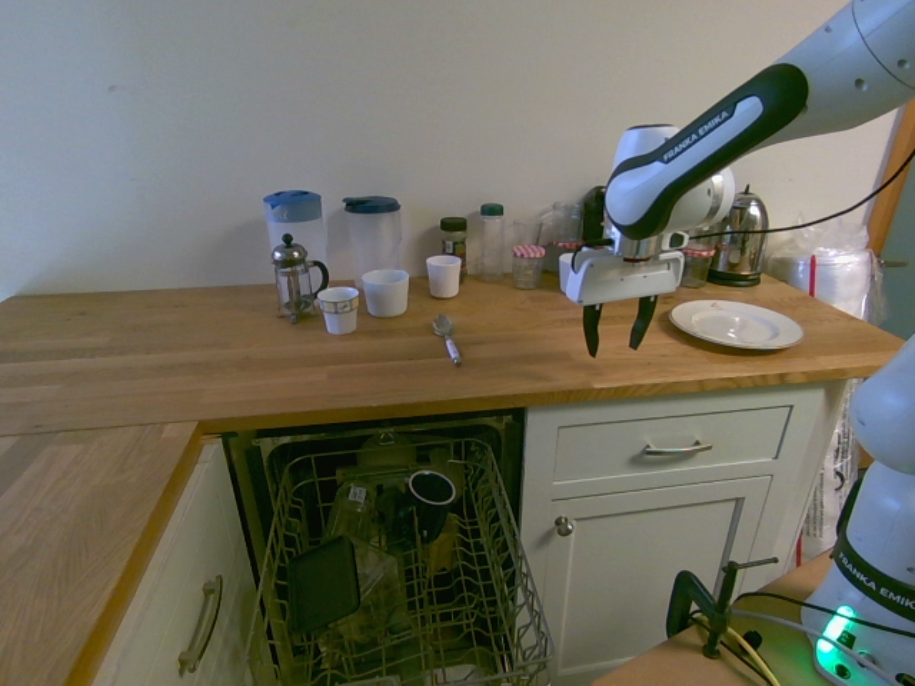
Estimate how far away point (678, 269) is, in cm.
90.0
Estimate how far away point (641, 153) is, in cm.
77.6
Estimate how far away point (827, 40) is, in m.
0.538
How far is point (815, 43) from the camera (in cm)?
54.6
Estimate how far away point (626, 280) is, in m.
0.871
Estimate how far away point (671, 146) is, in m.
0.645
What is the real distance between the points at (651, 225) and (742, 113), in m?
0.152
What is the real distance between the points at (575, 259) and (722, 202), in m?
0.205
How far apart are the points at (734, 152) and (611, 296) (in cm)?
30.9
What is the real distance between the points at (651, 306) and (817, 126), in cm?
39.1
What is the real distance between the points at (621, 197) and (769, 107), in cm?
18.2
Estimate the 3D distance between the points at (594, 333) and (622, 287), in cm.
8.3
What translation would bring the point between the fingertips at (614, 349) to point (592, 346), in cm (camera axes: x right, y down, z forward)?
-4.3, -0.5, -3.1
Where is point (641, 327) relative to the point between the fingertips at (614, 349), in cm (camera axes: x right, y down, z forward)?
4.2, -3.5, -0.9
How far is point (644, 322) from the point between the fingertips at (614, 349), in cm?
6.5
